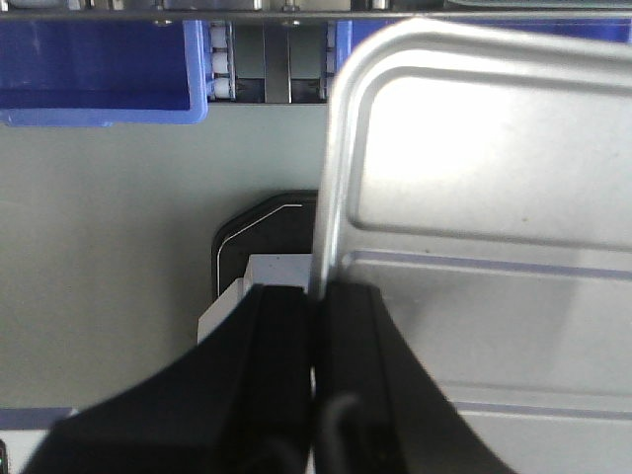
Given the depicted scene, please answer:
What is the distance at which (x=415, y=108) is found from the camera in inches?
5.06

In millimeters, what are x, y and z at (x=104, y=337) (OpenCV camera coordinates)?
(-425, 258, 1033)

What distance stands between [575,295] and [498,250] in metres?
0.030

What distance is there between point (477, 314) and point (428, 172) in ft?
0.161

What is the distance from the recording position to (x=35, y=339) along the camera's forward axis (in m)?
1.180

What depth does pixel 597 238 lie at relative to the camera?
141 millimetres

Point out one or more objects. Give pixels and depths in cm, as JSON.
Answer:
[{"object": "floor", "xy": [110, 218], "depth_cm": 90.5}]

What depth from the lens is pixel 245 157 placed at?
36.06 inches

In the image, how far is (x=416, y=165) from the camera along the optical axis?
0.436ft

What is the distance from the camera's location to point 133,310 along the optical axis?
0.968 meters

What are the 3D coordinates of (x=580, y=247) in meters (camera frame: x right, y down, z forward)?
(0.080, 0.009, 0.142)

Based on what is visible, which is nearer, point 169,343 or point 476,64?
point 476,64

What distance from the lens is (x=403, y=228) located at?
0.137 meters

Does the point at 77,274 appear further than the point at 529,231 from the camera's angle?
Yes

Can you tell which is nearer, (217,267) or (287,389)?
(287,389)

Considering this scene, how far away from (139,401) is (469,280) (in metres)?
0.105

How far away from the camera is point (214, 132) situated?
93.7 centimetres

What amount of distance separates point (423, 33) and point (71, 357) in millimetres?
1243
